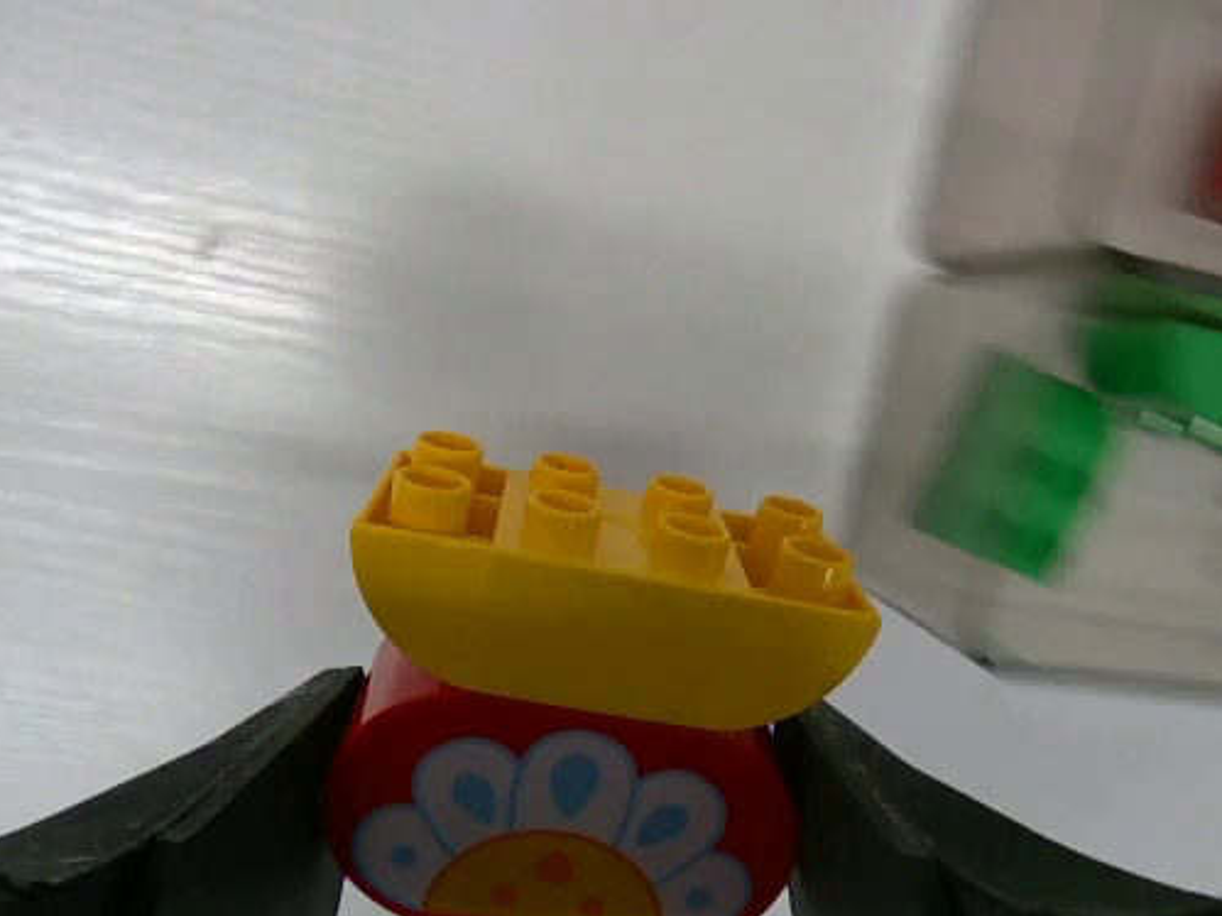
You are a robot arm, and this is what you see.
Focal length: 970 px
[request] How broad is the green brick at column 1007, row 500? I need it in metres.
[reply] 0.033
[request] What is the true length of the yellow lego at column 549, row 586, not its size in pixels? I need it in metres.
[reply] 0.060
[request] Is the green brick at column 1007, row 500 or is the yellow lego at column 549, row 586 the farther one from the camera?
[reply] green brick
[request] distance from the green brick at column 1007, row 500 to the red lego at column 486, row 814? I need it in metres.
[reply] 0.147
